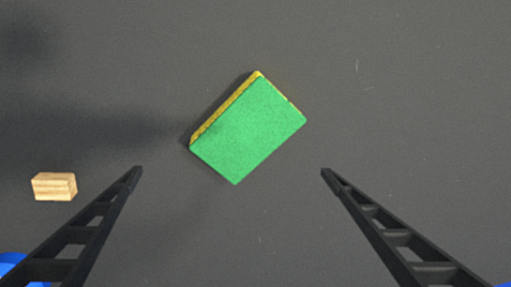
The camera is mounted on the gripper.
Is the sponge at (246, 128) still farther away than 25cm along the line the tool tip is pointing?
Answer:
No.
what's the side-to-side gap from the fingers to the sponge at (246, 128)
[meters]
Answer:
Right: 0.021m.
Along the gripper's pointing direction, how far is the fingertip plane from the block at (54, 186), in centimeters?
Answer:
Approximately 12.4cm.
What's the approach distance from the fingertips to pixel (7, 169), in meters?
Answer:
Approximately 0.142m.
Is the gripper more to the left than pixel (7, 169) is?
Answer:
No.
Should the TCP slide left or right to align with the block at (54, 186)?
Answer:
Left.
